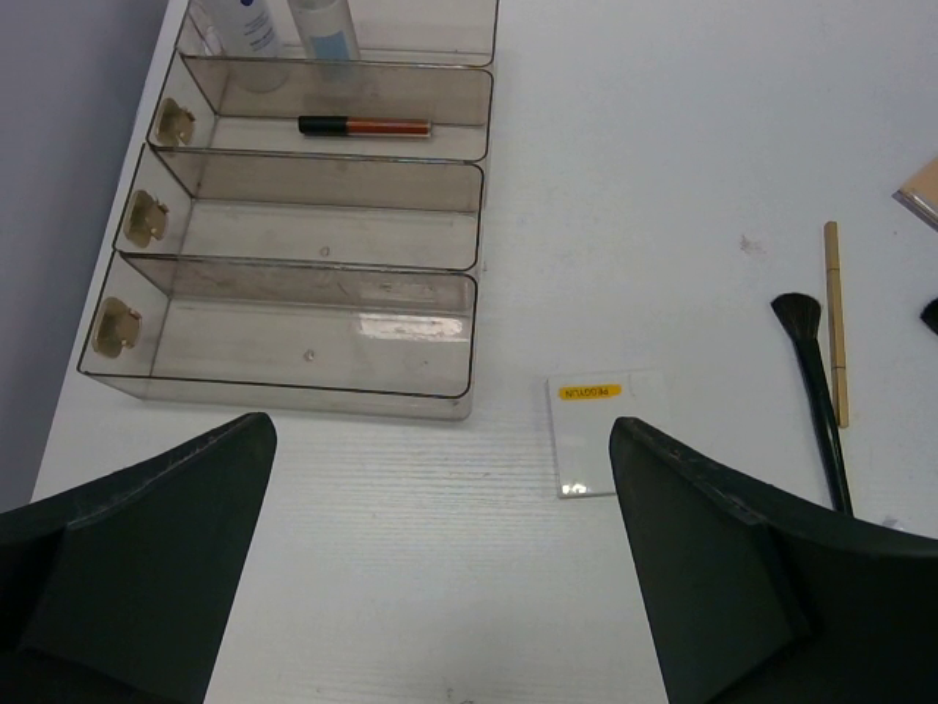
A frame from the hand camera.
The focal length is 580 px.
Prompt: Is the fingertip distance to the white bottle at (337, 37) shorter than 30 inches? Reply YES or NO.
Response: YES

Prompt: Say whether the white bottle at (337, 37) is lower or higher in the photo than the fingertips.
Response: higher

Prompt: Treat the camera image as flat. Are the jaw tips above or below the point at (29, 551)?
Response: above

